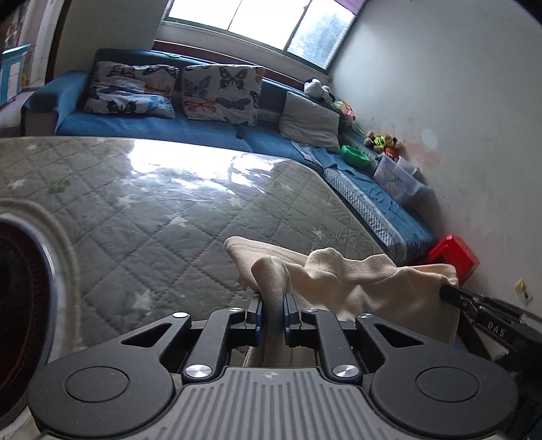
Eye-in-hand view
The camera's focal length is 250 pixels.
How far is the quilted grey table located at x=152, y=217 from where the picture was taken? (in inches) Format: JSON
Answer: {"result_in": 10.7}
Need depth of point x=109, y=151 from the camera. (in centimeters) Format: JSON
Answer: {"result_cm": 32.8}
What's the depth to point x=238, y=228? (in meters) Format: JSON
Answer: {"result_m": 0.322}
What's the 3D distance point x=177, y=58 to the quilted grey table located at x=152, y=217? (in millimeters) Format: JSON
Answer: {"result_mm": 1731}
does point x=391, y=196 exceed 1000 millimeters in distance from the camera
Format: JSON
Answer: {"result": true}
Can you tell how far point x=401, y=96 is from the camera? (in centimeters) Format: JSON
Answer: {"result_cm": 187.2}
